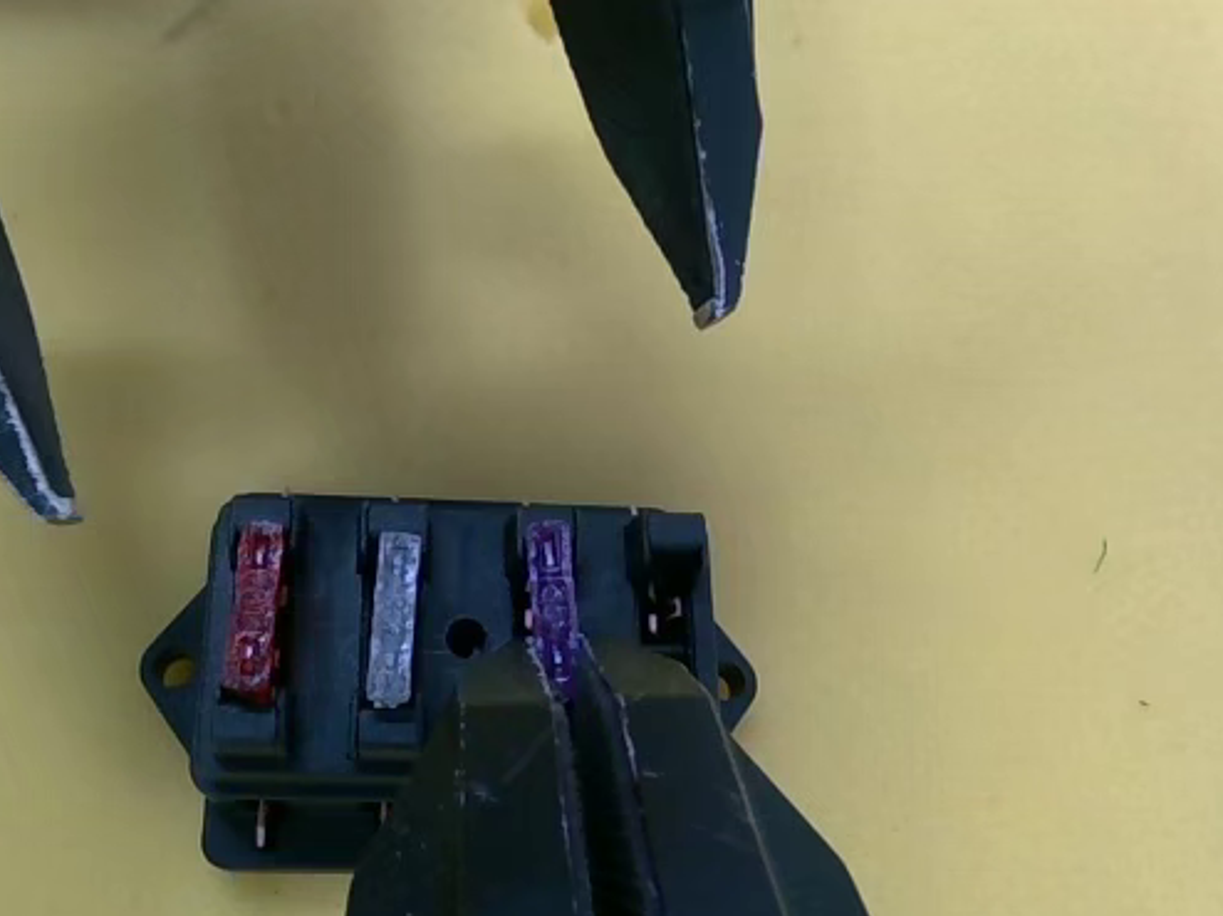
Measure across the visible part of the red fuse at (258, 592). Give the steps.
True span ≈ 2.1 cm
Endpoints: (246, 700), (266, 523)
Span in the image = √((266 - 246)² + (700 - 523)²) = 178 px
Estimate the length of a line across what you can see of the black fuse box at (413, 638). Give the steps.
True span ≈ 7.2 cm
Endpoints: (172, 726), (706, 534)
Span in the image = √((706 - 172)² + (726 - 534)²) = 567 px
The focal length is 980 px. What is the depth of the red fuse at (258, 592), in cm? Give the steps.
Distance = focal length · true span / span in the image = 980 · 2.1 / 178 = 11.6 cm
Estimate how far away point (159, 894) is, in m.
0.124
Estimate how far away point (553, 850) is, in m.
0.064
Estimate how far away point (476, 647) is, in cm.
12.0
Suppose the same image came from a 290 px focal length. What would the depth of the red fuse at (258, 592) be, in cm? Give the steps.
Distance = focal length · true span / span in the image = 290 · 2.1 / 178 = 3.4 cm
